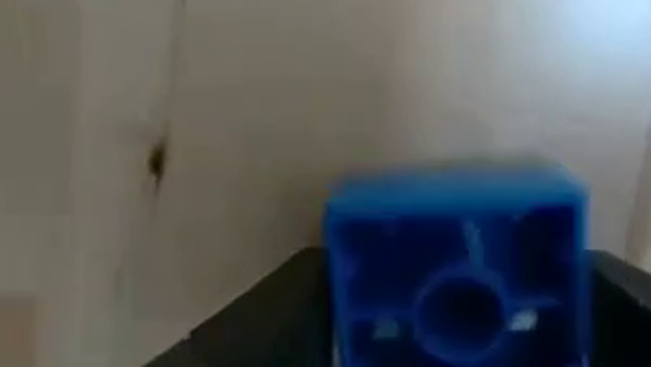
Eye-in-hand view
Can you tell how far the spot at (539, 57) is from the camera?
The spot at (539, 57) sits about 0.104 metres away.
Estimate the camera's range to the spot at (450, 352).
That's 0.089 metres.
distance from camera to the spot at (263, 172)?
Its depth is about 0.114 metres.
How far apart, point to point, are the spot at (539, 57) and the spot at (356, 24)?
Around 0.028 metres.
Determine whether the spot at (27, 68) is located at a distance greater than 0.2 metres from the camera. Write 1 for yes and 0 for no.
0
